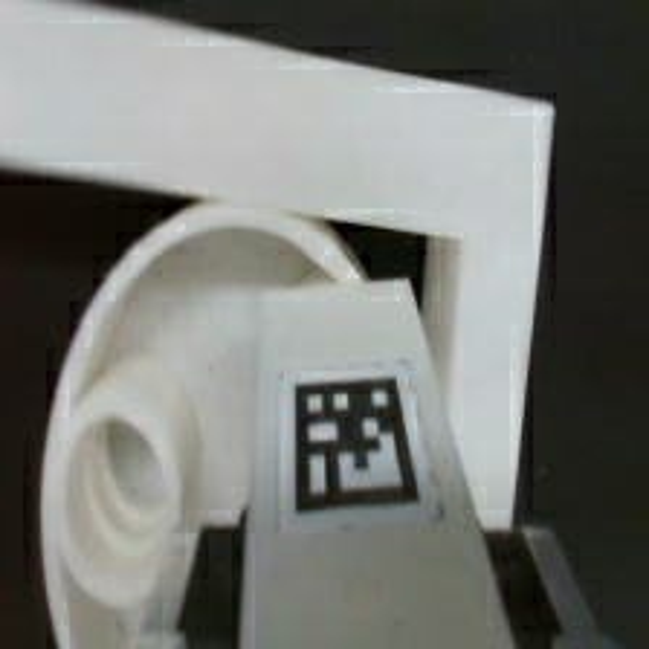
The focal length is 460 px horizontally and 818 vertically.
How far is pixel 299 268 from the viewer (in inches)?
5.34

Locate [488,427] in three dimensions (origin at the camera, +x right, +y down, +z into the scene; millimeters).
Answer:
(41, 16, 119)

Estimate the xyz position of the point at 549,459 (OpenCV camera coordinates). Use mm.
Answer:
(74, 26, 154)

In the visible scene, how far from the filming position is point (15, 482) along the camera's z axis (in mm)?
141

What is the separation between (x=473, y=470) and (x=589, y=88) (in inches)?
3.00

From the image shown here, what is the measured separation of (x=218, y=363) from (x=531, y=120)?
93 mm

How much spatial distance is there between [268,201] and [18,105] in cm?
5.5

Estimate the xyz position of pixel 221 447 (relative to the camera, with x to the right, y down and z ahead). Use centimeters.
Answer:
(-3.3, 2.2, 14.1)

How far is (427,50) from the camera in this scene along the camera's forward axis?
134 mm

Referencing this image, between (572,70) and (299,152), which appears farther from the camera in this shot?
(572,70)

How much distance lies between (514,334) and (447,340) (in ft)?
0.055

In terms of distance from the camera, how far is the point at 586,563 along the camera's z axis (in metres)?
0.160

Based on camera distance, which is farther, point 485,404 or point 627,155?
point 627,155

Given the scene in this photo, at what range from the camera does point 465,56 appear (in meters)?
0.134

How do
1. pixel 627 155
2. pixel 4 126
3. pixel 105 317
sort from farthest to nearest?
pixel 627 155 > pixel 105 317 > pixel 4 126

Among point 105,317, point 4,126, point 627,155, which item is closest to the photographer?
point 4,126

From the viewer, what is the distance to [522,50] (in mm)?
136

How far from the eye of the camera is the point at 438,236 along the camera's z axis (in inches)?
4.40

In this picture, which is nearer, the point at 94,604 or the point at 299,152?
the point at 299,152

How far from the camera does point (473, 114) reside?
0.358 ft

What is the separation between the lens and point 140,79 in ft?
0.330

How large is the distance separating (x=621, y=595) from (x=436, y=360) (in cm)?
9.9

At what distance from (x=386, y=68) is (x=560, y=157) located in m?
0.056
